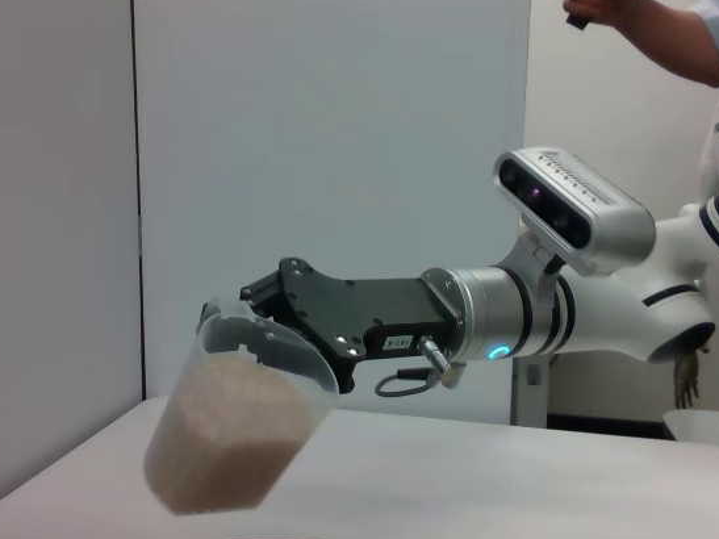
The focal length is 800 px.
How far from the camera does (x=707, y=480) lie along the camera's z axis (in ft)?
2.257

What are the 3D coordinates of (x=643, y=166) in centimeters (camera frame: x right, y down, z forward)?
(80.6, -29.5, 232.9)

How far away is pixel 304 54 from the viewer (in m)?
0.791

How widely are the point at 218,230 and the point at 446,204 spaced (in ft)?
0.785

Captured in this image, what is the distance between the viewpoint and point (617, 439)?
77.4 centimetres

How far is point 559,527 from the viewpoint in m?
0.602

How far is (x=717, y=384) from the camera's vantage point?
2.555 metres

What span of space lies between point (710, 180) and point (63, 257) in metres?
1.826

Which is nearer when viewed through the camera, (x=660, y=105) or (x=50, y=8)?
(x=50, y=8)

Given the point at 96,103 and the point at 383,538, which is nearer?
the point at 383,538

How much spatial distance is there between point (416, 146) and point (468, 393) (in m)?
0.258

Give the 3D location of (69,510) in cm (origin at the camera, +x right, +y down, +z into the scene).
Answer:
(-22.3, 18.5, 61.2)

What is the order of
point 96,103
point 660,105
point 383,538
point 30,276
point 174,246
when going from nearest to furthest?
point 383,538 < point 30,276 < point 96,103 < point 174,246 < point 660,105

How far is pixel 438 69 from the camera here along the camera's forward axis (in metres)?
0.773

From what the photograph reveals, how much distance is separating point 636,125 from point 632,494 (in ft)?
6.038

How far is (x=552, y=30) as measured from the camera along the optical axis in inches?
90.92

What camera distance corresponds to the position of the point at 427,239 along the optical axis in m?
0.805

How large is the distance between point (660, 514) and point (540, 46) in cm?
191.3

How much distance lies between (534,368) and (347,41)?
3.781 ft

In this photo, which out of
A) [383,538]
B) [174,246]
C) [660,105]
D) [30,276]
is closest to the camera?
[383,538]

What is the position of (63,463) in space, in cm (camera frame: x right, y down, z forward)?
(-25.9, 17.0, 70.0)

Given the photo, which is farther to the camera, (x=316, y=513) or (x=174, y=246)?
(x=174, y=246)

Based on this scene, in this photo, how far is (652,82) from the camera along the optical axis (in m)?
2.281
